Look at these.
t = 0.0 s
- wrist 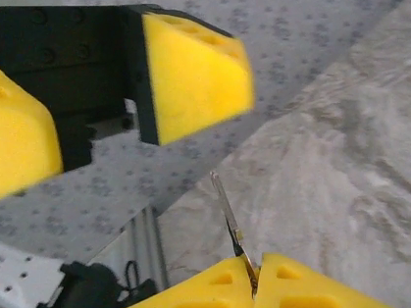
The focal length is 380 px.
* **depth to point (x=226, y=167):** 69.1 centimetres.
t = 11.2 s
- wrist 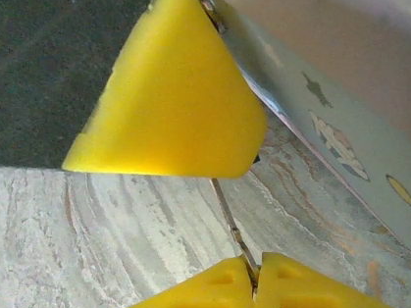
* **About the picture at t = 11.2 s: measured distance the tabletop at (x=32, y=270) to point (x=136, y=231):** 5.3 centimetres.
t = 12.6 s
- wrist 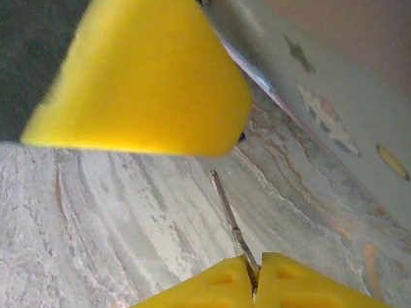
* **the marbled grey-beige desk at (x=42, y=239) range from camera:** 17.2 centimetres.
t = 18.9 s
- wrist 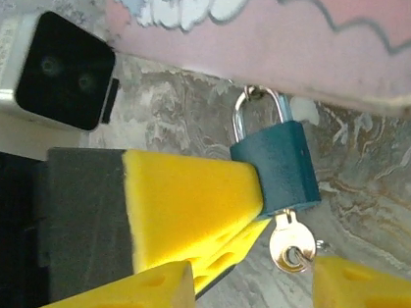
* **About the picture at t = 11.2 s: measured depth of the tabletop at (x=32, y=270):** 17.7 centimetres.
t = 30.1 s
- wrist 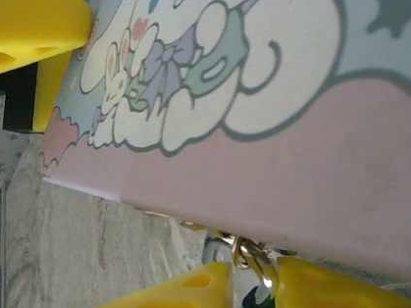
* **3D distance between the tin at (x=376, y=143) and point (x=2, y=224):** 61.7 centimetres.
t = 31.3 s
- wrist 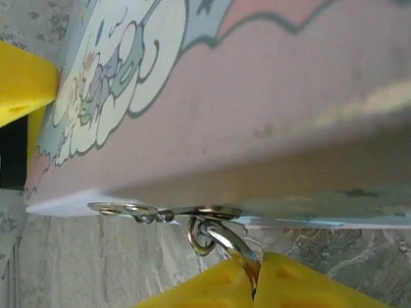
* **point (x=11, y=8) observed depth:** 60.1 centimetres.
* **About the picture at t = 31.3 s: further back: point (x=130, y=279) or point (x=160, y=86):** Point (x=130, y=279).
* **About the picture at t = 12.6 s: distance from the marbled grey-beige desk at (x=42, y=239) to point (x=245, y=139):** 9.7 centimetres.
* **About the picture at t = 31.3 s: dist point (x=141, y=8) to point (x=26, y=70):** 8.4 centimetres.
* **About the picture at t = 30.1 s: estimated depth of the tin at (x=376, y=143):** 3.4 centimetres.
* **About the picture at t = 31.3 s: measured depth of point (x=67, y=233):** 39.8 centimetres.
